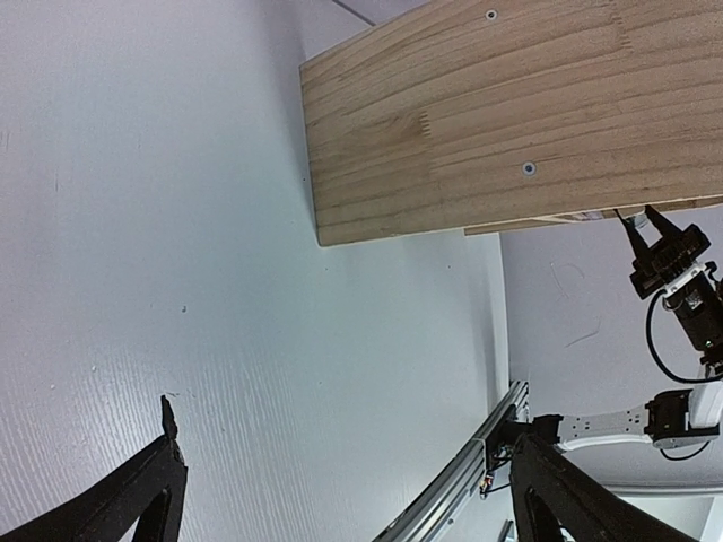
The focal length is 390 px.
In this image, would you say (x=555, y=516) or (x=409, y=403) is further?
(x=409, y=403)

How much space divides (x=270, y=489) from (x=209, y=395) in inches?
4.36

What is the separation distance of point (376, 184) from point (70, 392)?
286mm

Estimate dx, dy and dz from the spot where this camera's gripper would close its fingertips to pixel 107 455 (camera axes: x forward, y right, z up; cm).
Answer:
(10.5, -16.0, -7.3)

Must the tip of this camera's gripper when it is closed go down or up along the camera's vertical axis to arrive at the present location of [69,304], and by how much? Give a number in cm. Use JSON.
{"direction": "up", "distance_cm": 2.8}

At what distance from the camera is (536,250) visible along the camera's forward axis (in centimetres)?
84.6

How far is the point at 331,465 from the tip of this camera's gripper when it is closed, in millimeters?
311

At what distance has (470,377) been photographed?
2.146 feet

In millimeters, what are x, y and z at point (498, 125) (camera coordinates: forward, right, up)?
(258, 109, 103)

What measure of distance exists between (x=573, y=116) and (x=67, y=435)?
0.394 metres

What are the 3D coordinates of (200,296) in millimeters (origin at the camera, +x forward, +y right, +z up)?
(272, -112, -23)

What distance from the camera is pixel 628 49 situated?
18.7 cm

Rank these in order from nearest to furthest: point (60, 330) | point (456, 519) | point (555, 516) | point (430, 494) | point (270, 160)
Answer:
point (555, 516)
point (60, 330)
point (270, 160)
point (430, 494)
point (456, 519)

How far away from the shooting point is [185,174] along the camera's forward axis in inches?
10.57

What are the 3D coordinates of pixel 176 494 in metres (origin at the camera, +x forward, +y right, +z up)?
(0.085, -0.047, -0.062)

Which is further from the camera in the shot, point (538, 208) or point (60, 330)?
point (538, 208)

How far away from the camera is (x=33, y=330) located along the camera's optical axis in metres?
0.174

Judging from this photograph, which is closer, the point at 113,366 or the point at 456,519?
the point at 113,366

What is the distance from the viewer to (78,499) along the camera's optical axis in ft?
0.180

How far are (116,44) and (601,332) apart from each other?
3.271ft

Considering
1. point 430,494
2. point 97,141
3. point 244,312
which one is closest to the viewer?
point 97,141

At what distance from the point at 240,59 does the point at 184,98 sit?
79mm

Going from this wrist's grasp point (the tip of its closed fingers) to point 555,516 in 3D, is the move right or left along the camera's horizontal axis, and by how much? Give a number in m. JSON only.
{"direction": "right", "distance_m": 0.050}

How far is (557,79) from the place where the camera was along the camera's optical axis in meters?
0.224

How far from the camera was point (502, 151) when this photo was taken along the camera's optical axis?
10.20 inches

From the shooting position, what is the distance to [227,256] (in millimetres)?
295

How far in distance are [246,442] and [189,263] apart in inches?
5.99
